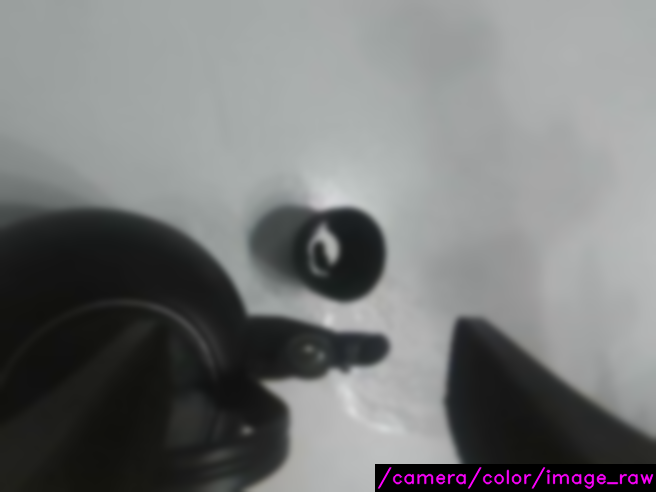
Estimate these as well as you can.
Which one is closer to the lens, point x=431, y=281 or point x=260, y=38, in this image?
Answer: Point x=260, y=38, by the look of it.
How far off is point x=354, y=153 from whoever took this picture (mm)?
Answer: 370 mm from the camera.
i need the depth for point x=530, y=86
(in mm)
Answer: The camera is 431 mm from point x=530, y=86.
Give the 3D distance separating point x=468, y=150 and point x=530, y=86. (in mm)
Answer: It comes to 61 mm.
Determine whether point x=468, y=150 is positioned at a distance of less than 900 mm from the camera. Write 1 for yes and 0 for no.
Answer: 1
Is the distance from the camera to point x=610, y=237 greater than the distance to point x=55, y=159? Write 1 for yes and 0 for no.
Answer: 1
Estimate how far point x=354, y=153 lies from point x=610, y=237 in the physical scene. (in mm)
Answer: About 194 mm apart.
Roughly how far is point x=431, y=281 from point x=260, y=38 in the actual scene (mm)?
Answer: 154 mm
